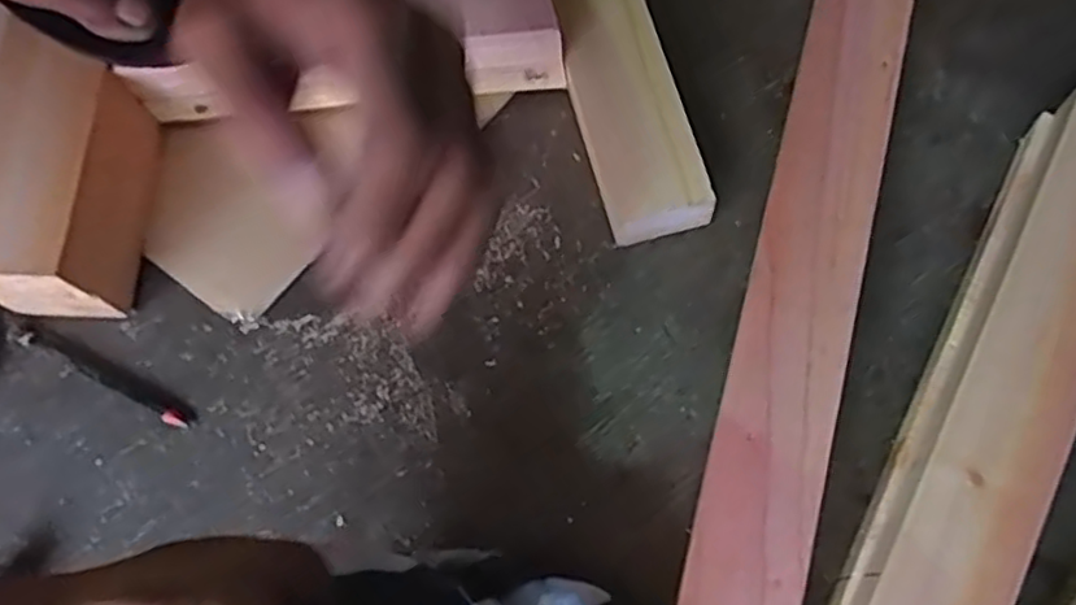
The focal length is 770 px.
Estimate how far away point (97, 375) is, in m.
0.410
